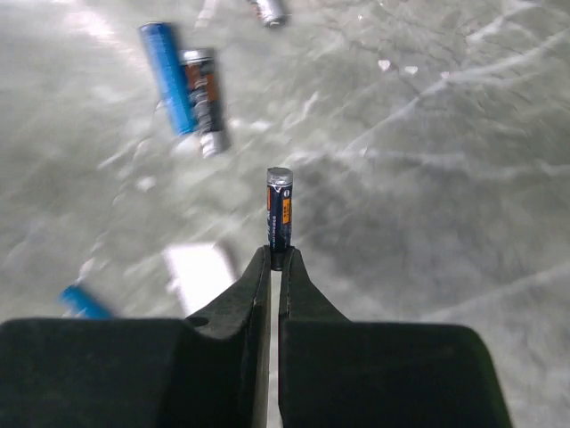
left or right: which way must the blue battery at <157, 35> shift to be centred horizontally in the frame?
right
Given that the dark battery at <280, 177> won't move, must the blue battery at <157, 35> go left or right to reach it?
right
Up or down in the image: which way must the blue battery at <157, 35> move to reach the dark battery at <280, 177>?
down
